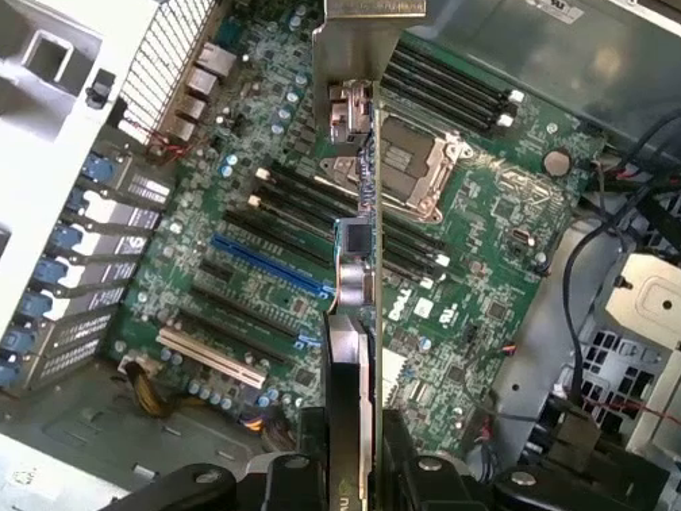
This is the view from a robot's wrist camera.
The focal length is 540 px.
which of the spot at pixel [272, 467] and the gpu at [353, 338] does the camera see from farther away gpu at [353, 338]
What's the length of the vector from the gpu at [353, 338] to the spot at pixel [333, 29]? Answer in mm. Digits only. 80
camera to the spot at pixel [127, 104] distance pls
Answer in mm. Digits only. 275
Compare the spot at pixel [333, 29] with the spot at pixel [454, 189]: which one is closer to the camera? spot at pixel [333, 29]
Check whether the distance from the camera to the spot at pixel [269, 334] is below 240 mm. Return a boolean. false
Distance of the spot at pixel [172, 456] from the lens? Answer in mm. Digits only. 312
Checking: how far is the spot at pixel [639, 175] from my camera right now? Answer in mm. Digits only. 437
